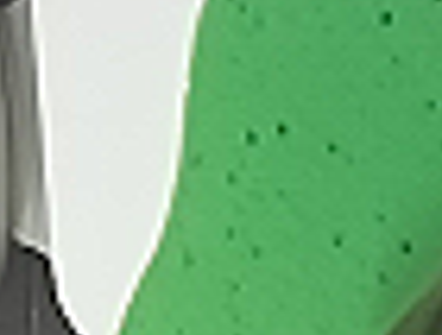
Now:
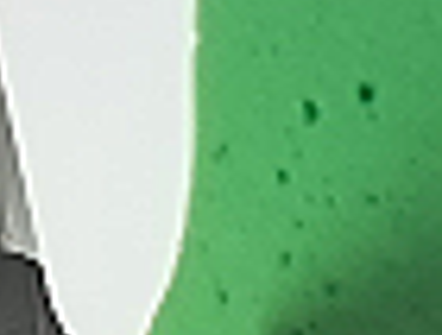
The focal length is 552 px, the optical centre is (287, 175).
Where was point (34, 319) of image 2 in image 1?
[29, 312]
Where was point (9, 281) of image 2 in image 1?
[15, 274]
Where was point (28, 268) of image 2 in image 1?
[36, 262]
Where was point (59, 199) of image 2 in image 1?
[70, 201]
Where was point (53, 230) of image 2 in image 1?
[61, 227]
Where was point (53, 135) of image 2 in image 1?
[71, 147]
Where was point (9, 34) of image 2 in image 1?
[45, 60]
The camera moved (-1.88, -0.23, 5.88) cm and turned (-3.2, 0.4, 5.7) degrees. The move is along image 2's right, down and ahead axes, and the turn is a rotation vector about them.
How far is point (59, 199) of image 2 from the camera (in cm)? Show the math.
In image 1: (70, 201)
Lens distortion: small
With the camera's turn undone = (70, 201) rotated by (3.2, -0.4, -5.7) degrees = (68, 192)
Parallax in x = 68 − 59 = 9 px, too small to triangulate
Depth ≈ 33.5 cm
